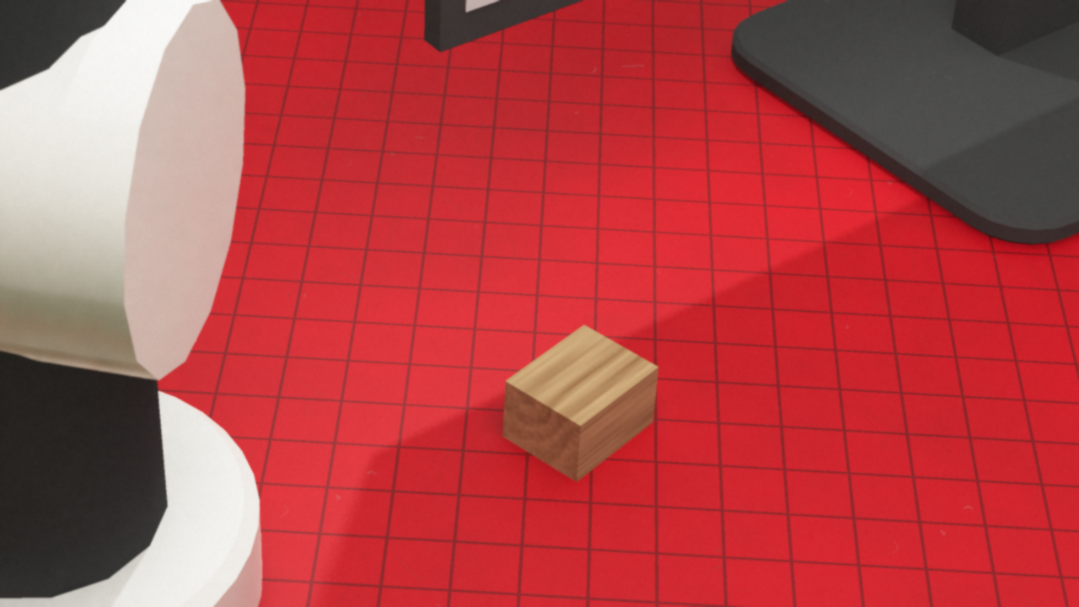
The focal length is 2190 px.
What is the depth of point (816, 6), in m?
0.881
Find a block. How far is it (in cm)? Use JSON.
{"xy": [579, 402], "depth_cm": 66.5}
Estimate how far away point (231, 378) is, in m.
0.701
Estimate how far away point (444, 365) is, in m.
0.711
